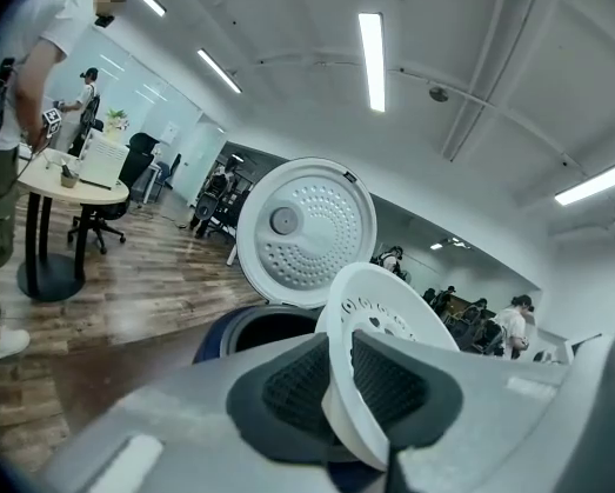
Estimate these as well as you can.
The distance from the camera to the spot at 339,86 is 8 feet.
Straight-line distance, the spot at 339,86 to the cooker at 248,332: 12 feet.
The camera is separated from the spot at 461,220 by 7 feet.
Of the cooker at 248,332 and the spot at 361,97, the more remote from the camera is the spot at 361,97.
